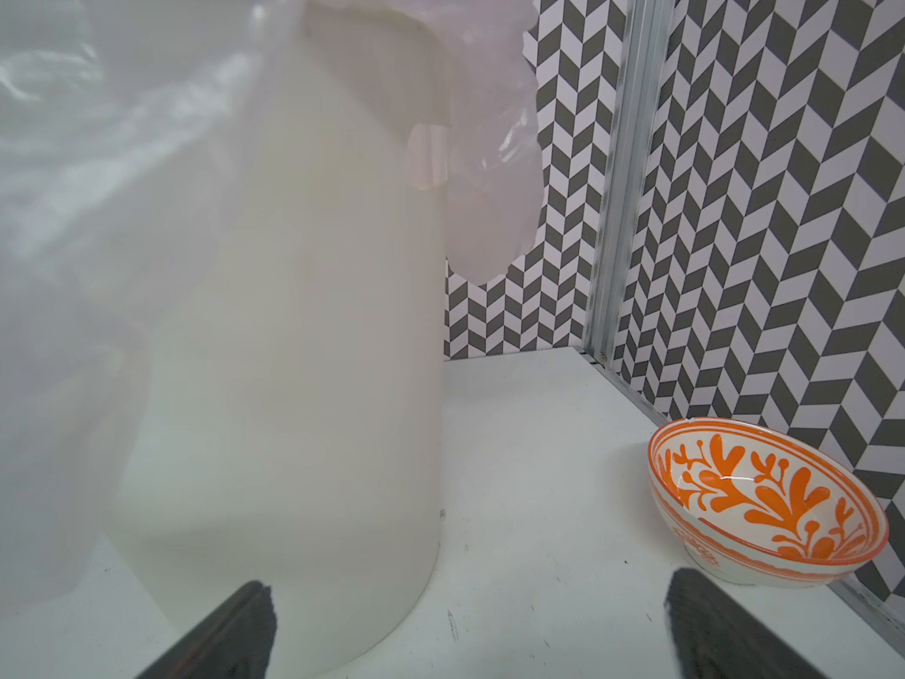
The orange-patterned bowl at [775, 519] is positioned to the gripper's right.
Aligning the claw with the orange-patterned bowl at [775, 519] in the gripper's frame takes 23 cm right and 12 cm down.
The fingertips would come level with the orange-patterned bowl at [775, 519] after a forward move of 14 cm.
